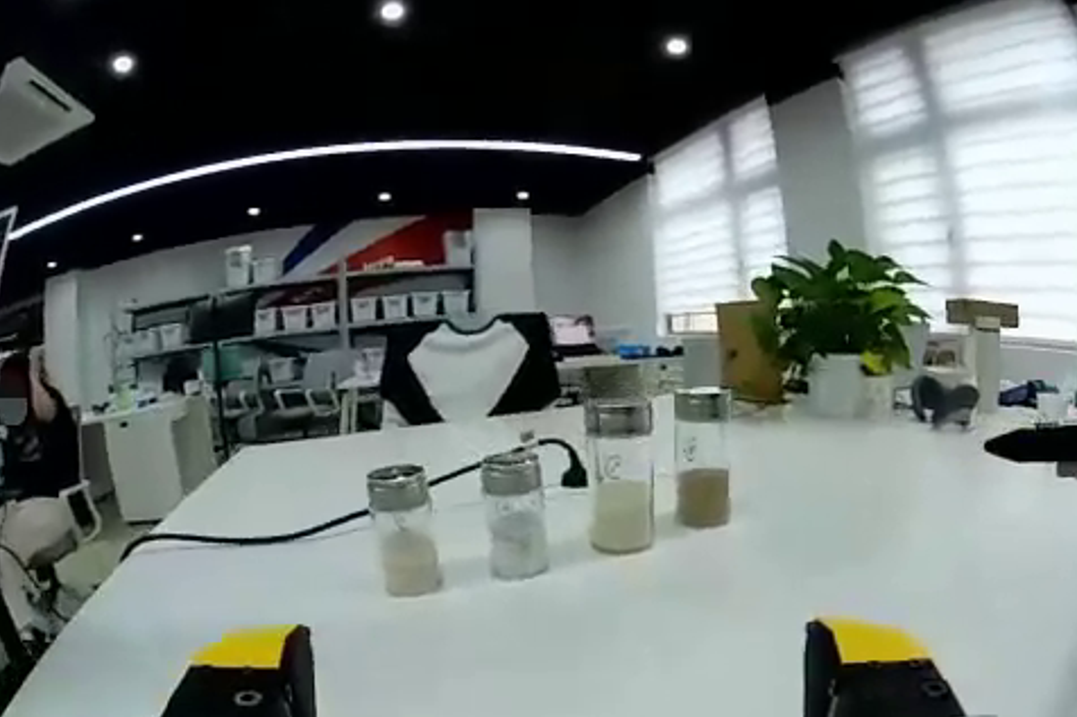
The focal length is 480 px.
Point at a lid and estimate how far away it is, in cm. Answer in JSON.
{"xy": [394, 487], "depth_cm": 30.5}
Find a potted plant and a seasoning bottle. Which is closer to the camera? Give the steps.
Potted plant: pixel (836, 317), depth ~ 81.4 cm
Seasoning bottle: pixel (621, 424), depth ~ 35.9 cm
Compare the depths: 35.9 < 81.4
Closer: seasoning bottle
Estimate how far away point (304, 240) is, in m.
4.54
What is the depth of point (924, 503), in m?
0.40
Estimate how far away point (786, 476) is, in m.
0.54
